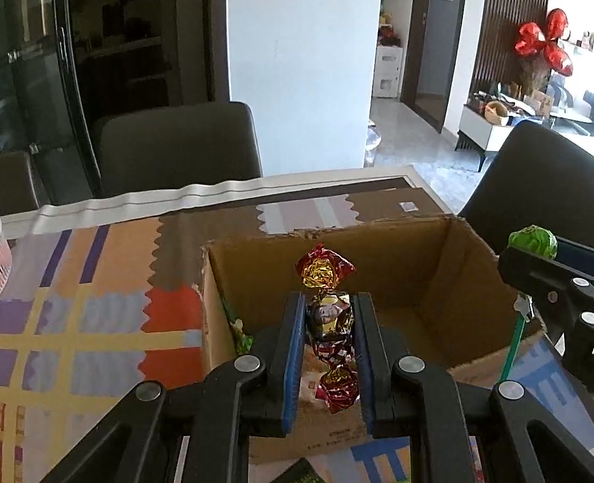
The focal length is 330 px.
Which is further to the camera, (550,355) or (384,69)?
(384,69)

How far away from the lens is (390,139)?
8.121ft

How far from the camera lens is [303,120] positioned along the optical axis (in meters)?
1.312

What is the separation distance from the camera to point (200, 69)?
4.031 feet

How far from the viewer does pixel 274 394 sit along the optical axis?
0.072 meters

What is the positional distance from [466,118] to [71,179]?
261.6 centimetres

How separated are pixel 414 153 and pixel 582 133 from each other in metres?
1.723

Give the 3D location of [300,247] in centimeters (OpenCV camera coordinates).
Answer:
(0.3, 0.5, 26.9)

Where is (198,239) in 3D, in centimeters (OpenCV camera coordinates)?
(-15.1, -0.1, 48.4)

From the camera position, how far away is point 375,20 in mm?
1053

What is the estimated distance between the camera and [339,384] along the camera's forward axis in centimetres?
11.0

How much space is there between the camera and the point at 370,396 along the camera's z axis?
0.073 meters

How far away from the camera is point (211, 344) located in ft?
0.647

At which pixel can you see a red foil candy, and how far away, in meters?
(330, 321), 0.110 meters

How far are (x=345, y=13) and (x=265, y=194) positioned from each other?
93.3 centimetres

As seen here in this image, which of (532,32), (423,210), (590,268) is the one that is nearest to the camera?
(590,268)

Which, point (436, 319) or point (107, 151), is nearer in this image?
point (436, 319)

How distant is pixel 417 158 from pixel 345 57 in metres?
1.300
